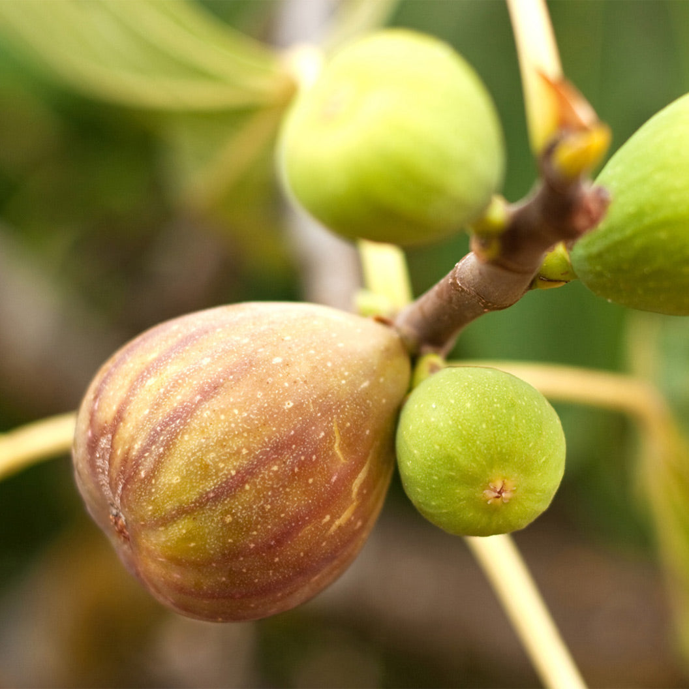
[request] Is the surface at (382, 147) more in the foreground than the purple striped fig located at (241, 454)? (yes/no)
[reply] yes
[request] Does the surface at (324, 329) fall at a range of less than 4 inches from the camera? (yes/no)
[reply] no
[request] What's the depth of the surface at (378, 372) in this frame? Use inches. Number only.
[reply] 6.6
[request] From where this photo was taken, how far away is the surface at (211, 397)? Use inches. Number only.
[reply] 6.2
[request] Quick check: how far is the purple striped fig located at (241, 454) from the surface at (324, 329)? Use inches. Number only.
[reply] 1.1
